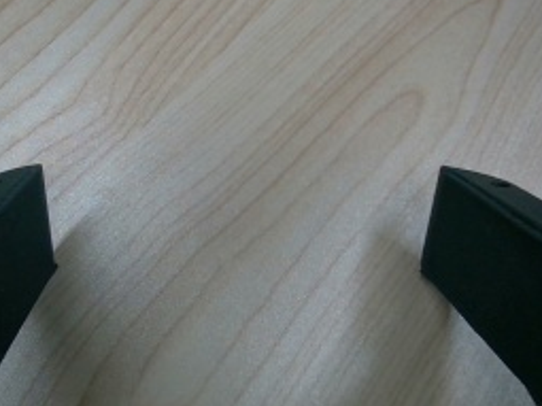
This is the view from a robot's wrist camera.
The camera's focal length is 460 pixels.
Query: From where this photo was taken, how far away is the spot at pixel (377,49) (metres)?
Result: 0.132 metres.
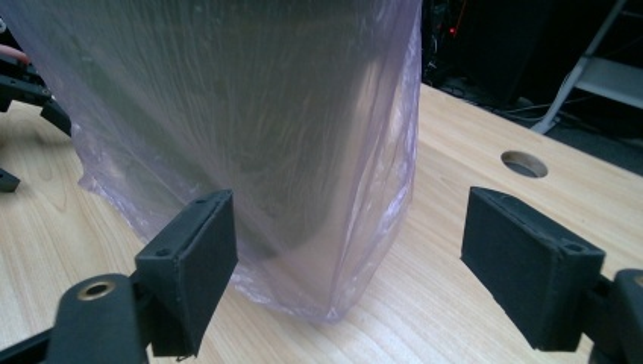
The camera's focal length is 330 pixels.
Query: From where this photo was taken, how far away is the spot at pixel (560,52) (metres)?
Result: 1.579 metres.
